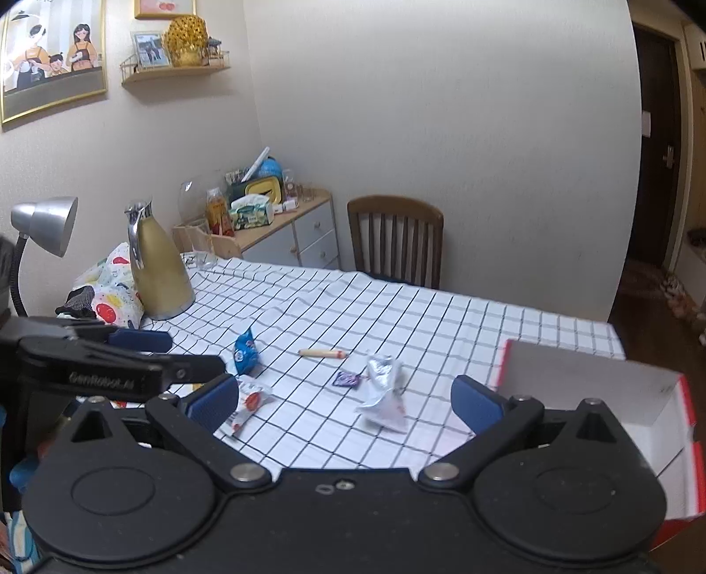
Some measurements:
**Question:** pixel <551, 77> vs pixel <263, 73>, which is further away
**Answer:** pixel <263, 73>

**Question:** pixel <125, 397> vs pixel <398, 54>, which is further away
**Answer:** pixel <398, 54>

**Question:** pixel <514, 415> vs pixel <209, 51>, which is further away
**Answer:** pixel <209, 51>

**Question:** Estimate the distance from the camera to pixel <402, 32>. Answer in centimeters. Roughly is fine. Just the number.
**Answer:** 92

**Question:** Not the pixel distance, the real one: how far is pixel <209, 51> from pixel <402, 32> in centimeters? Roughly is fine. Just the number.
**Answer:** 75

**Question:** Next, the distance between pixel <125, 397> and pixel <263, 73>. Answer in centimeters. Roughly is fine. Just the number.
**Answer:** 158

**Question:** Quick check: how far is pixel <398, 54> from pixel <514, 415> in centimeters? Roughly is fine. Just the number.
**Answer:** 133

